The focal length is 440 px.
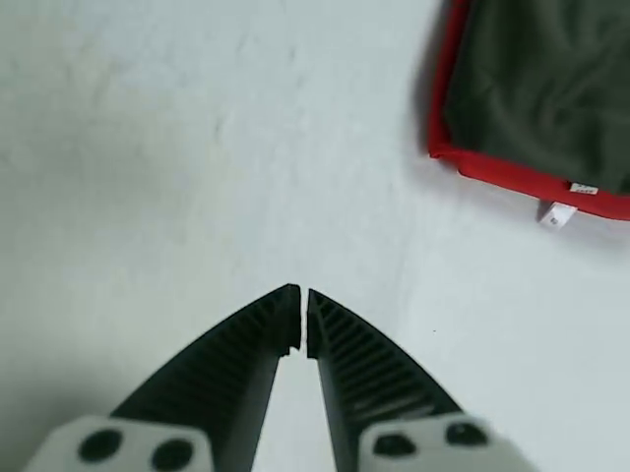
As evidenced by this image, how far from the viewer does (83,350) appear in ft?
0.724

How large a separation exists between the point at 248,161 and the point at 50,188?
0.323ft

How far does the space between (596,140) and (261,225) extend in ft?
0.588

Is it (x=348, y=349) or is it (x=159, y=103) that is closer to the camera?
(x=348, y=349)

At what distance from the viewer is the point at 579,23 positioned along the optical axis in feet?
0.768

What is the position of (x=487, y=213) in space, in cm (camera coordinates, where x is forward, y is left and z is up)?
(26.1, -9.5, 1.3)

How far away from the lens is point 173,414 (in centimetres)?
8.3

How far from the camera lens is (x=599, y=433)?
26.2 centimetres

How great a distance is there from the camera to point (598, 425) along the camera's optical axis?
0.262 meters

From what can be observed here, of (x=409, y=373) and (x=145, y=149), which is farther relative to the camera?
(x=145, y=149)

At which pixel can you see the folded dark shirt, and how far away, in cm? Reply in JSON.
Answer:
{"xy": [551, 88], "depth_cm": 22.8}

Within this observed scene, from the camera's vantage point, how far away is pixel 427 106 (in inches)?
10.20

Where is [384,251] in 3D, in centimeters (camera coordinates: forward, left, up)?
(24.9, -3.3, -0.8)

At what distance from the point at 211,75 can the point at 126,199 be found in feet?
0.262

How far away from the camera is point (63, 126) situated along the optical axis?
0.737ft

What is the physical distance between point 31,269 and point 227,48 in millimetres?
151

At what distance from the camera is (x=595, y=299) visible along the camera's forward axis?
0.268m

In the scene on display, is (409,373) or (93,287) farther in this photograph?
(93,287)

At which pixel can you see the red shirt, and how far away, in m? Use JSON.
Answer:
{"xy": [512, 177], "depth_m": 0.249}
